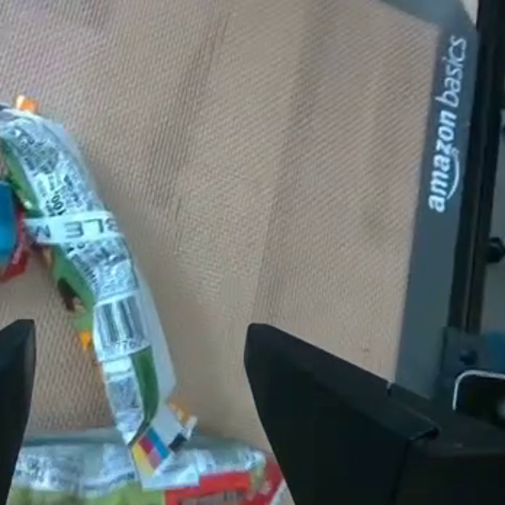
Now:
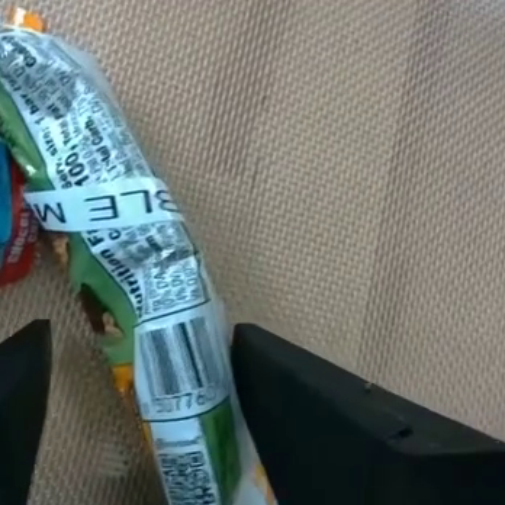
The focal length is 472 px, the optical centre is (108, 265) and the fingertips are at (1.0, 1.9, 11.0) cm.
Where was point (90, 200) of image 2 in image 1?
[66, 224]
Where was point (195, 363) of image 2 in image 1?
[129, 324]
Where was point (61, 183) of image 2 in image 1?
[48, 213]
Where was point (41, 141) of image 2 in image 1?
[36, 187]
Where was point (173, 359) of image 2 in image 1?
[116, 321]
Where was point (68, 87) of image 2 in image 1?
[54, 156]
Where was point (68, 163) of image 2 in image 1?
[53, 201]
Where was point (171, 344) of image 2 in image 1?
[115, 312]
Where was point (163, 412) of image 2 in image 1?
[110, 355]
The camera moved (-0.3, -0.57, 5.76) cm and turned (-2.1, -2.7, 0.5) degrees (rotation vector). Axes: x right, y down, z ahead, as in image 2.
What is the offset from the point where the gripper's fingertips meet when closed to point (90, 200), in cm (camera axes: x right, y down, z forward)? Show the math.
Same point in image 1: (66, 224)
Lens distortion: small
With the camera's turn undone = (66, 224) rotated by (2.1, 2.7, -0.5) degrees = (88, 207)
Shift in y = 207 - 200 = 7 px, too small to triangulate
Depth by eye ≈ 9.2 cm
Right of the camera = (x - centre x) * depth / focal length = (90 - 108) * 9.2 / 472 = -0.4 cm
Down from the camera = (y - centre y) * depth / focal length = (200 - 265) * 9.2 / 472 = -1.3 cm
From the fingertips = (right, down, depth) - fingertips = (-0.4, -1.3, 9.2) - (1.0, 1.9, 11.0) = (-1.4, -3.2, -1.8) cm
Between the fingers? no
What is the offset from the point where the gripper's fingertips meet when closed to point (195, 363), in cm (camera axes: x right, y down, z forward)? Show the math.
Same point in image 1: (129, 324)
Lens distortion: small
With the camera's turn undone = (129, 324) rotated by (2.1, 2.7, -0.5) degrees = (152, 306)
Shift in y = 306 - 363 = -57 px
Pixels from centre = 306 - 265 = 41 px
Depth = (focal length * move down - pixels from centre * move ahead) / shift = (472 * (-0.57) - 41 * 5.76) / (-57) = (-269.04 - 236.16) / (-57) = -505.2 / (-57) = 8.9 cm
Right of the camera = (x - centre x) * depth / focal length = (195 - 108) * 8.9 / 472 = 1.6 cm
Down from the camera = (y - centre y) * depth / focal length = (363 - 265) * 8.9 / 472 = 1.8 cm
From the fingertips = (right, down, depth) - fingertips = (1.6, 1.8, 8.9) - (1.0, 1.9, 11.0) = (0.6, -0.1, -2.1) cm
Between the fingers? yes
